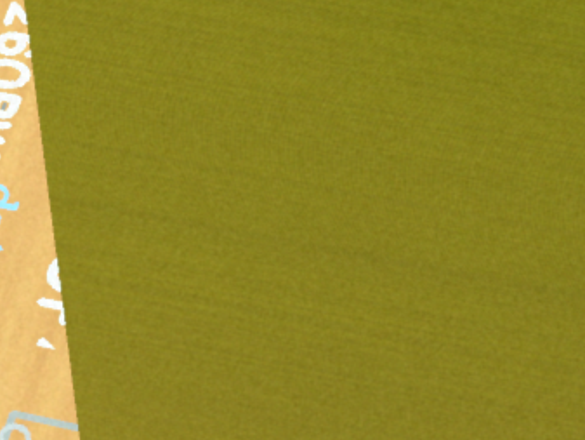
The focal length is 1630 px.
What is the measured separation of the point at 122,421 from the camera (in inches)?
16.52

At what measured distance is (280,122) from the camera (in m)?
0.305

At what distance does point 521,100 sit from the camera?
0.942ft

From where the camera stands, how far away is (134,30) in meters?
0.291

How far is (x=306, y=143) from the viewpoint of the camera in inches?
12.14

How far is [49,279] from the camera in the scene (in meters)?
0.591
